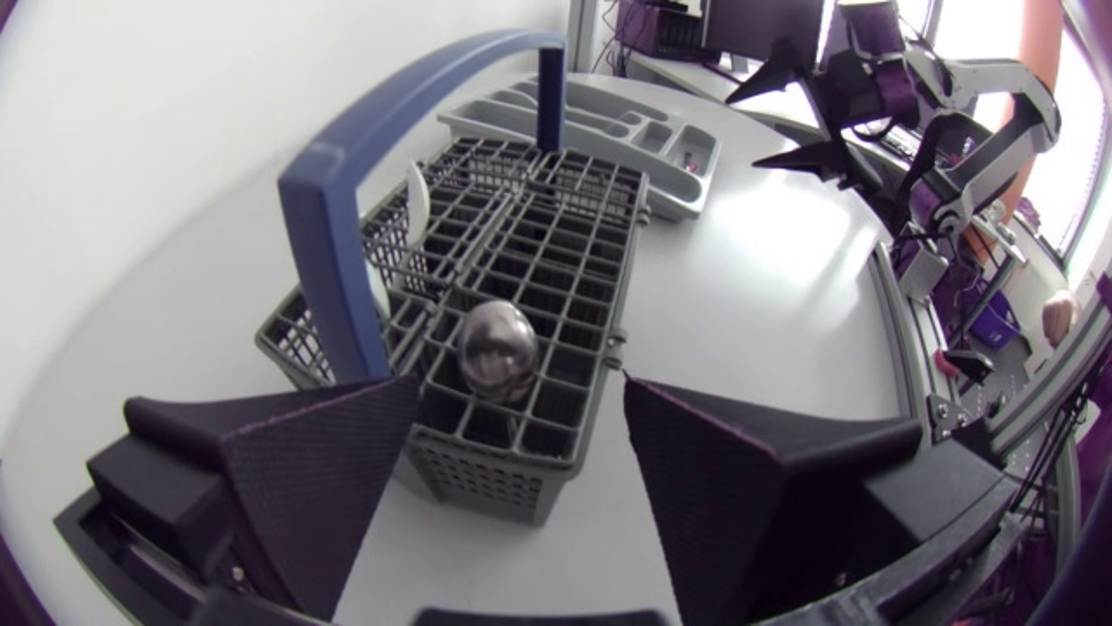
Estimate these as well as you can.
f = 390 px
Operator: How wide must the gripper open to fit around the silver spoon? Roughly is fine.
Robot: 25 mm
